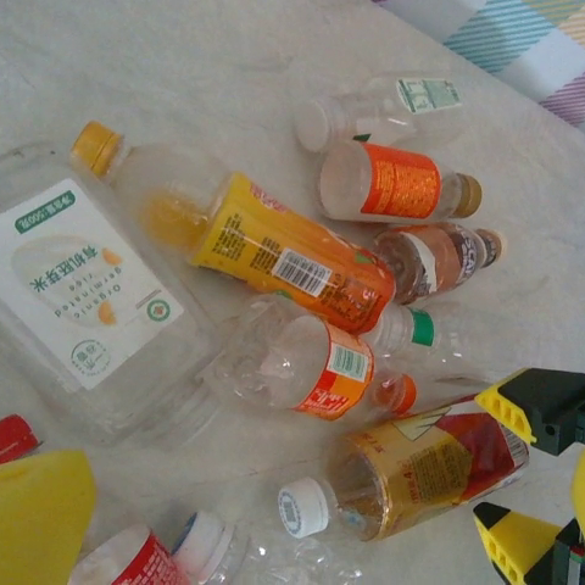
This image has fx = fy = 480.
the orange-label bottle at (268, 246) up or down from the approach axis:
down
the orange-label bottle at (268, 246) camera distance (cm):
27.9
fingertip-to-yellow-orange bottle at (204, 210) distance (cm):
20.3
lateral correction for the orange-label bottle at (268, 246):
left
